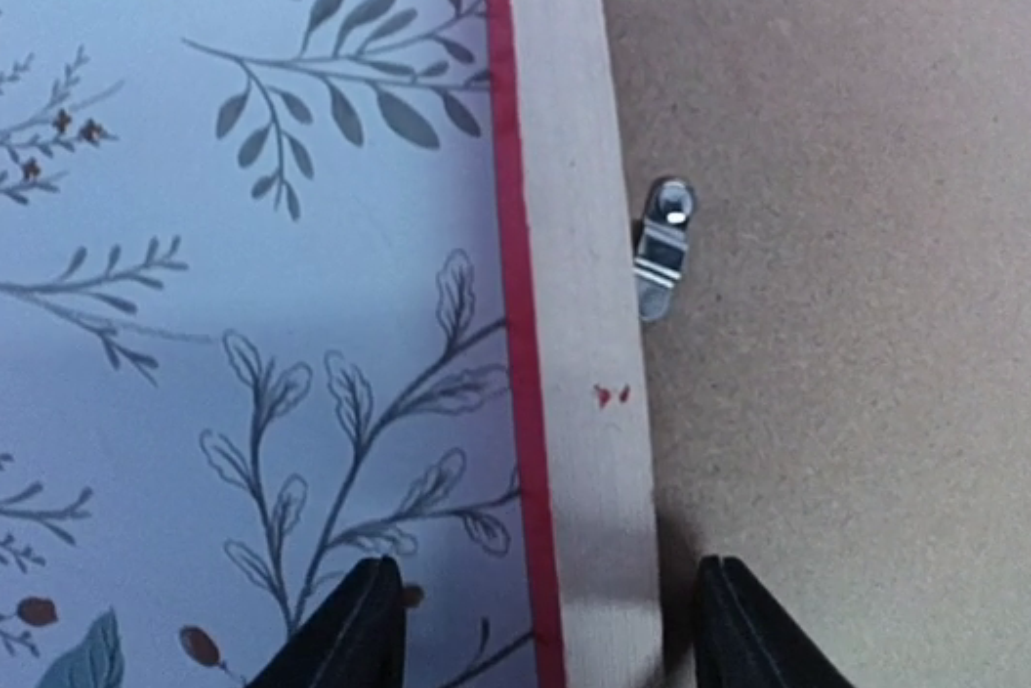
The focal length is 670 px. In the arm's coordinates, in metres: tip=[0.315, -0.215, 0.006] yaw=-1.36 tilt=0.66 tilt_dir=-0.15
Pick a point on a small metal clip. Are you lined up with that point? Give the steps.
Small metal clip: at (672, 200)
Spot straight below the gripper: (545, 587)
Gap right in the image ≈ 0.026 m
Gap up in the image ≈ 0.065 m
Image right, in the arm's axes = (cos(yaw), sin(yaw)) = (cos(-1.36), sin(-1.36)) = (0.209, -0.978)
Image up, in the arm's axes = (-sin(yaw), cos(yaw)) = (0.978, 0.209)
Move = gap right × image right + gap up × image up = 0.026 × (0.209, -0.978) + 0.065 × (0.978, 0.209) = (0.069, -0.012) m
New position = tip + move = (0.315, -0.215) + (0.069, -0.012) = (0.384, -0.227) m
Distance to move = √(0.069² + (-0.012)²) = 0.070 m
Lined up (within 0.02 m)? 0.070 ≥ 0.02, so no
